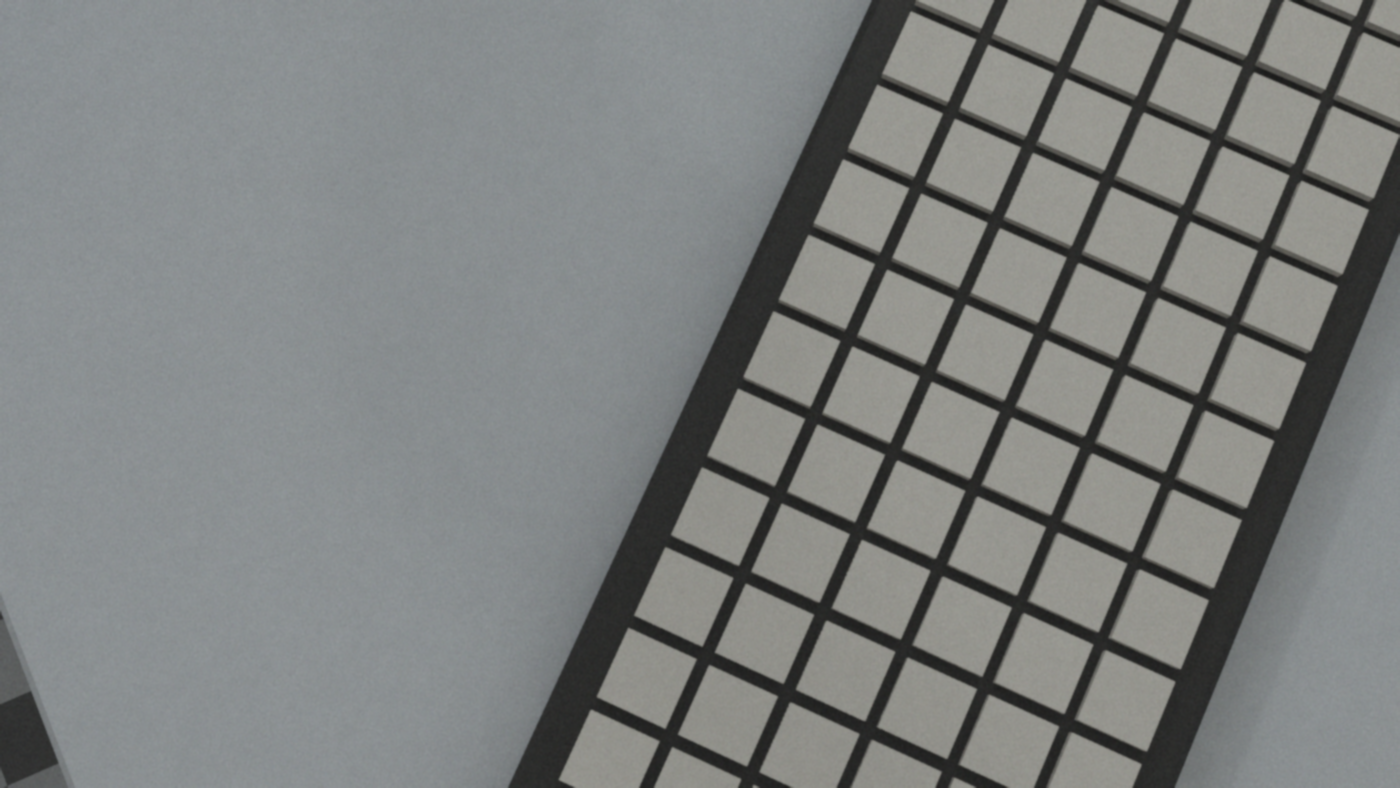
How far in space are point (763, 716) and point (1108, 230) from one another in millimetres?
131

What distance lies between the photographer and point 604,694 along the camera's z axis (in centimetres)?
40.5

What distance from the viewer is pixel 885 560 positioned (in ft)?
1.346

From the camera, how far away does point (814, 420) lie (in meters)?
0.418

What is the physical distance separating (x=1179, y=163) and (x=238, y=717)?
0.795ft

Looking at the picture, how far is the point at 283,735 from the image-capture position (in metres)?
0.420

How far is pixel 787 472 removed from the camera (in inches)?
16.39

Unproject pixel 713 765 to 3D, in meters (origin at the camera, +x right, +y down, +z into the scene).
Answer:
(0.003, 0.079, 0.406)

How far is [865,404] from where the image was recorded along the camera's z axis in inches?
16.37

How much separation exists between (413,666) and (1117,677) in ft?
0.504

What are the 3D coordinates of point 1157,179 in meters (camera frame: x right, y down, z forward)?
(0.102, -0.048, 0.424)

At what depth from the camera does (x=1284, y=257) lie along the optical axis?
42.5 centimetres

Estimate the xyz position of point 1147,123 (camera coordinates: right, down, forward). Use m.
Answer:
(0.100, -0.061, 0.426)

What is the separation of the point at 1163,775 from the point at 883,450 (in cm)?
9.1

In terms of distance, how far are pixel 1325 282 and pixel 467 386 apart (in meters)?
0.193

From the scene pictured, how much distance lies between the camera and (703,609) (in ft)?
1.340

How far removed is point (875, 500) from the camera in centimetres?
41.5
